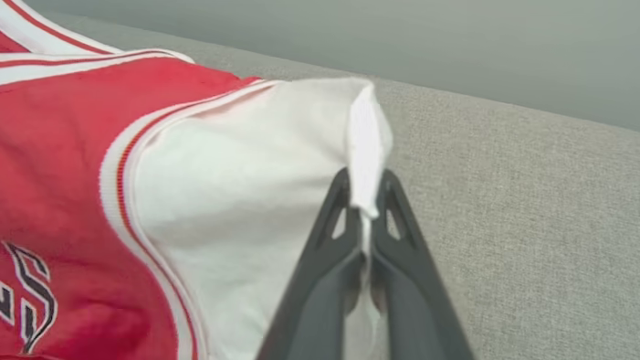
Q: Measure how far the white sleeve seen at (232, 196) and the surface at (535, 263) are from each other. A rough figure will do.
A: Roughly 23 centimeters in a straight line.
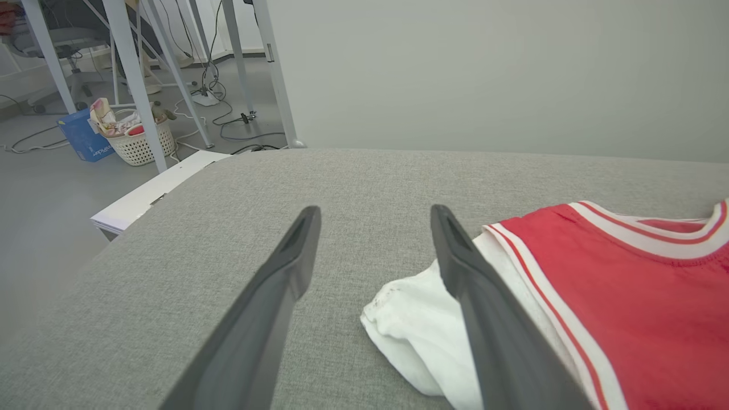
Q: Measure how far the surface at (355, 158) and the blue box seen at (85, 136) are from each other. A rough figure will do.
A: Roughly 143 centimeters in a straight line.
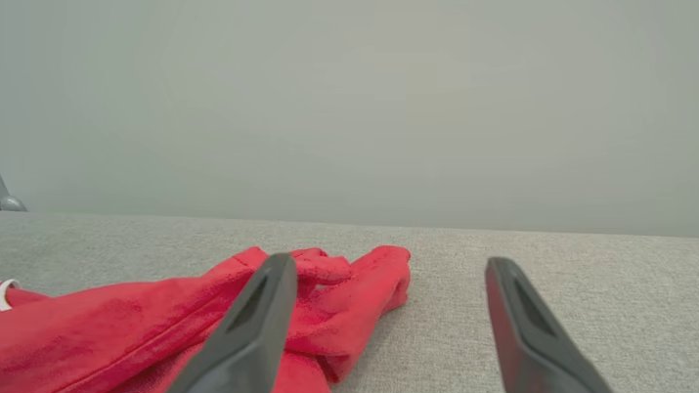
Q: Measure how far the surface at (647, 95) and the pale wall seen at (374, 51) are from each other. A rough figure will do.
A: Roughly 30 centimeters in a straight line.
